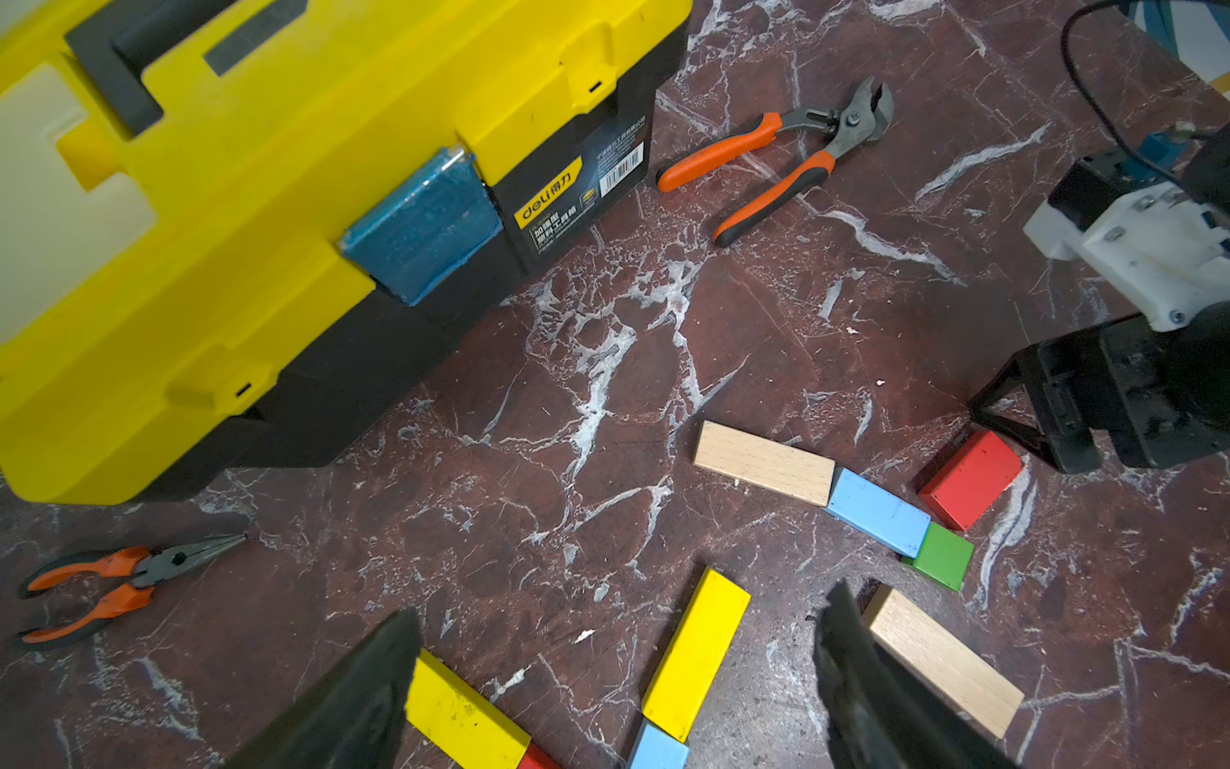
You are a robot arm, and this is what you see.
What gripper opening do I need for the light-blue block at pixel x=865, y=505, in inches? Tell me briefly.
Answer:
Around 1.2 inches, I'd say.
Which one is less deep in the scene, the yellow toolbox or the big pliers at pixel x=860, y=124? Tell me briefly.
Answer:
Closer: the yellow toolbox
